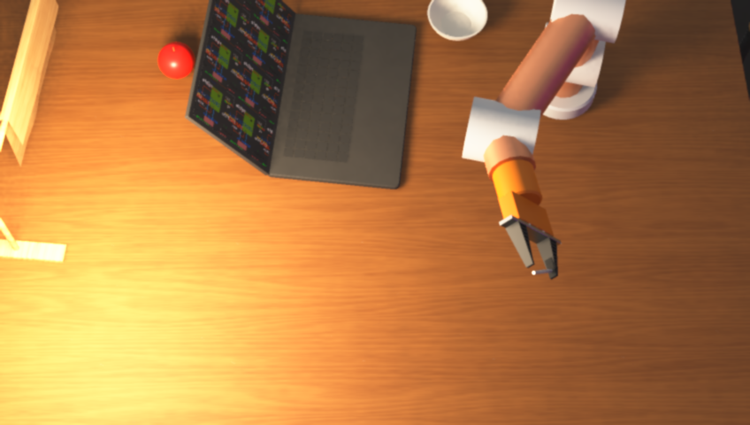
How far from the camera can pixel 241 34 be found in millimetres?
1970

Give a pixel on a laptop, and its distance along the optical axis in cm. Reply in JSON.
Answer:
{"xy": [304, 92], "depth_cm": 204.5}

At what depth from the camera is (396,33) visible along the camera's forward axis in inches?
82.81

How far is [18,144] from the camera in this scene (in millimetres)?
1909

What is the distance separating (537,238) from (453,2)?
2.147 feet

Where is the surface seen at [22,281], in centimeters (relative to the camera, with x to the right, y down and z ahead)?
(-58.0, 11.3, 189.1)

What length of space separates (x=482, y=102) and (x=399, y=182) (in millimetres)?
307

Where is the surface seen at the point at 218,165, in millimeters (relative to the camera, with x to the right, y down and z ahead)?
(-271, -82, 1991)

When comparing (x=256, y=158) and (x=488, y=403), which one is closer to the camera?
(x=488, y=403)

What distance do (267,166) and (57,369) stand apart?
48.2 centimetres

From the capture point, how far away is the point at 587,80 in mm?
1937

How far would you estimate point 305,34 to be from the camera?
2098 millimetres

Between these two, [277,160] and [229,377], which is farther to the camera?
[277,160]

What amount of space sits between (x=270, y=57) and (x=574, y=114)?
547 mm

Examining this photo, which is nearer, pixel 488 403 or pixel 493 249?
pixel 488 403

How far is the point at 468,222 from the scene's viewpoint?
1949 millimetres

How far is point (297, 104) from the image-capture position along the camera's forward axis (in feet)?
6.666

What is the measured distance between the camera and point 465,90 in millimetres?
2065
